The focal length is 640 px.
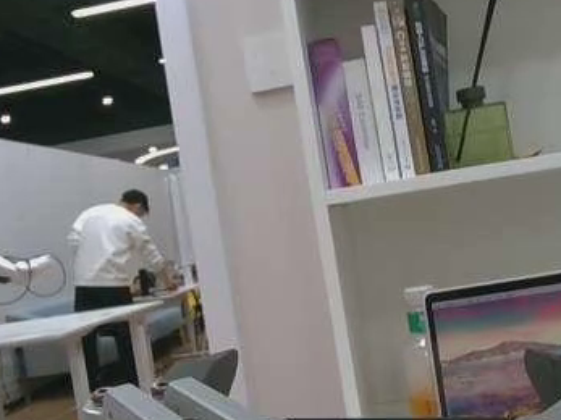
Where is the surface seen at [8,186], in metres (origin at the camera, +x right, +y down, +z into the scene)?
(-2.225, -0.191, 5.490)

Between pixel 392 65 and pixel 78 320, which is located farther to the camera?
pixel 78 320

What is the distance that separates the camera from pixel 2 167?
5485 millimetres

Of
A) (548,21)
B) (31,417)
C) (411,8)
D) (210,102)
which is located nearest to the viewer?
(411,8)

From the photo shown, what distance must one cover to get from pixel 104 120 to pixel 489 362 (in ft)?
22.90

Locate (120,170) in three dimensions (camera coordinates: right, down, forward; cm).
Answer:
(-175.0, -43.5, 723.9)

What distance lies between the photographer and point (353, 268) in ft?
3.19

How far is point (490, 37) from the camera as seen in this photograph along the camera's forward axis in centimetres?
98.2

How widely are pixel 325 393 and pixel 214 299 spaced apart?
0.795 feet

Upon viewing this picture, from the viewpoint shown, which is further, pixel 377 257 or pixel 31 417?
pixel 31 417

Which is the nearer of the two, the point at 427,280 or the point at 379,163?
the point at 379,163

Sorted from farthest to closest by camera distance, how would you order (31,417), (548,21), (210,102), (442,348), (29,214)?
1. (29,214)
2. (31,417)
3. (210,102)
4. (548,21)
5. (442,348)

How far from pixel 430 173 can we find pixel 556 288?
234mm

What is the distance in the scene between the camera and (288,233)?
3.476 feet

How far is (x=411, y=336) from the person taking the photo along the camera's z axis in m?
0.81

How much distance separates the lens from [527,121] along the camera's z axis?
972 millimetres

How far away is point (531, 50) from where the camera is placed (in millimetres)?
970

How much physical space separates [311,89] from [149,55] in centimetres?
690.2

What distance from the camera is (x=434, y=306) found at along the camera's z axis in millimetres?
675

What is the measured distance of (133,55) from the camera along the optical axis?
7278 millimetres

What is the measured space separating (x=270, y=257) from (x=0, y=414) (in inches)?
144.81

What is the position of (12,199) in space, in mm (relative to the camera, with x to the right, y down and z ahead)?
(-2201, -85, 5493)

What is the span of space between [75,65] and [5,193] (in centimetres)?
237.6
